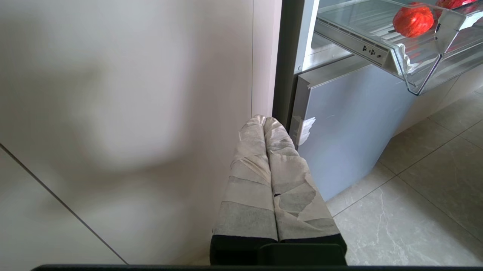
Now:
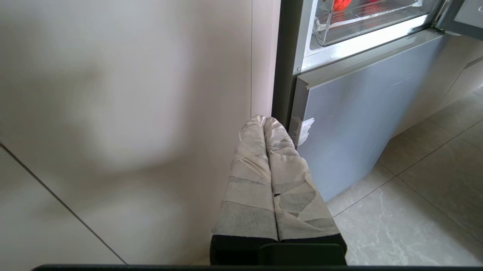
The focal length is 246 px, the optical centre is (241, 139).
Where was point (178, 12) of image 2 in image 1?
[179, 10]
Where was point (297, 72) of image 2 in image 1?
[298, 71]
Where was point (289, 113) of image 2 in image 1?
[290, 113]
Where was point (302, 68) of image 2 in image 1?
[303, 67]
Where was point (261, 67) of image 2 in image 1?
[262, 66]
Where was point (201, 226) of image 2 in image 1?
[201, 225]
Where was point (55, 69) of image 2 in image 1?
[54, 68]
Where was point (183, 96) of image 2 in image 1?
[184, 96]
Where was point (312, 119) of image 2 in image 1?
[313, 118]
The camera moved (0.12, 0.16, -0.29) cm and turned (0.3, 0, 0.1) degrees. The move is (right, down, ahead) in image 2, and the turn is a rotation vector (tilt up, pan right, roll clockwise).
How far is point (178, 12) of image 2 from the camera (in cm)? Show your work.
Same point in image 1: (179, 10)
Lens distortion: small
With the camera's turn undone = (179, 10) rotated by (-0.3, 0, -0.1) degrees = (179, 12)
Parallax in x = 179 - 178 = 1 px, too small to triangulate
Depth ≈ 36.7 cm
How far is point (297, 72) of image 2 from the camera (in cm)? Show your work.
Same point in image 1: (298, 71)
Lens distortion: small
With the camera's turn undone = (298, 71) rotated by (-0.3, 0, -0.1) degrees = (298, 72)
Parallax in x = 298 - 297 = 1 px, too small to triangulate
Depth ≈ 57.7 cm
